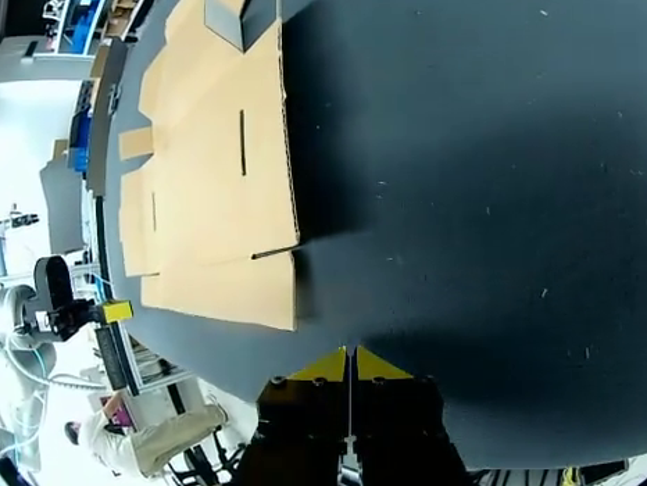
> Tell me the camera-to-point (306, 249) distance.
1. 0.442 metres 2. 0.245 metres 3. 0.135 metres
3. 0.135 metres
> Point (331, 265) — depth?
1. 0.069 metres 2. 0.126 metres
2. 0.126 metres
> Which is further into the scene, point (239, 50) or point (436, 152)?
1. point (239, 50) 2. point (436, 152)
1. point (239, 50)
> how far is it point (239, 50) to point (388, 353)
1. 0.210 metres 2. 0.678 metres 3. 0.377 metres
1. 0.210 metres
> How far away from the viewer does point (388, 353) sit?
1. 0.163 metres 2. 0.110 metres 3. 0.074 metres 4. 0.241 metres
2. 0.110 metres
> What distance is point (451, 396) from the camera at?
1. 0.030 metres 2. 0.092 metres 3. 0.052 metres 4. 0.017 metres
2. 0.092 metres
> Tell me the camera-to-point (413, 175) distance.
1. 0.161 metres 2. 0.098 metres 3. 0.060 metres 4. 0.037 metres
2. 0.098 metres
